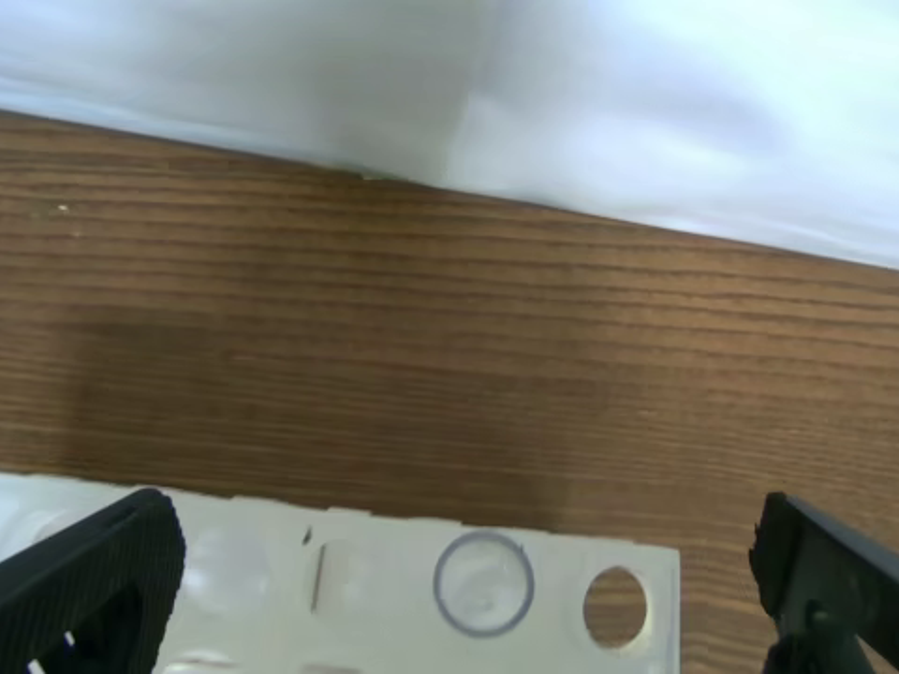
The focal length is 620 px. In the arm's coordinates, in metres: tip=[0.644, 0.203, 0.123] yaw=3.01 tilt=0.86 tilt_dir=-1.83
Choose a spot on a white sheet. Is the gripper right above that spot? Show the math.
White sheet: pixel (828, 128)
Spot straight below the gripper: (438, 542)
Offset right in the image ≈ 0.134 m
Offset up in the image ≈ 0.145 m
Image right, in the arm's axes = (cos(yaw), sin(yaw)) = (cos(3.01), sin(3.01)) = (-0.991, 0.131)
Image up, in the arm's axes = (-sin(yaw), cos(yaw)) = (-0.131, -0.991)
Move = offset right × image right + offset up × image up = 0.134 × (-0.991, 0.131) + 0.145 × (-0.131, -0.991) = (-0.152, -0.126) m
Target = tip + move = (0.644, 0.203) + (-0.152, -0.126) = (0.492, 0.077) m
Distance to move = √((-0.152)² + (-0.126)²) = 0.197 m
Lined up (within 0.02 m)? 0.197 ≥ 0.02, so no
